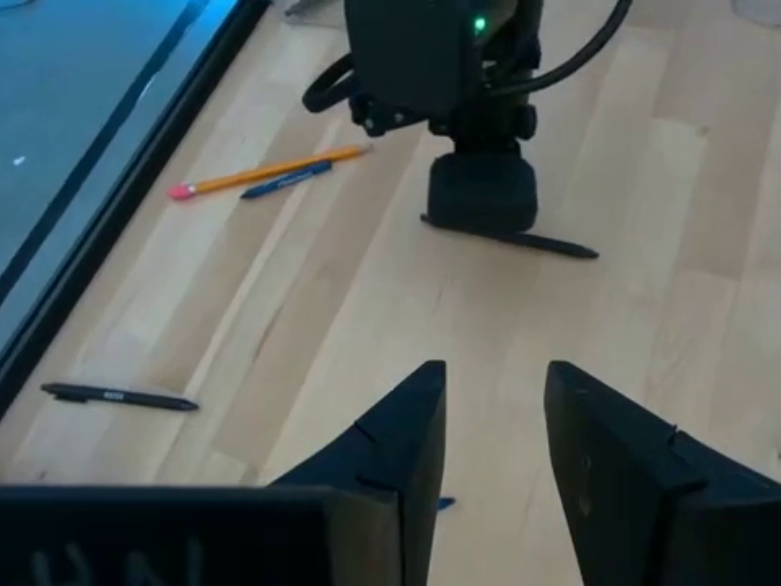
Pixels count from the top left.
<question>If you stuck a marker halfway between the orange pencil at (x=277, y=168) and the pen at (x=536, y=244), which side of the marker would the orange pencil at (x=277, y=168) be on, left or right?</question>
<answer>Left</answer>
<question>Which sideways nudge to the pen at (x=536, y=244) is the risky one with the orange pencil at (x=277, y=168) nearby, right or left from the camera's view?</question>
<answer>Left</answer>
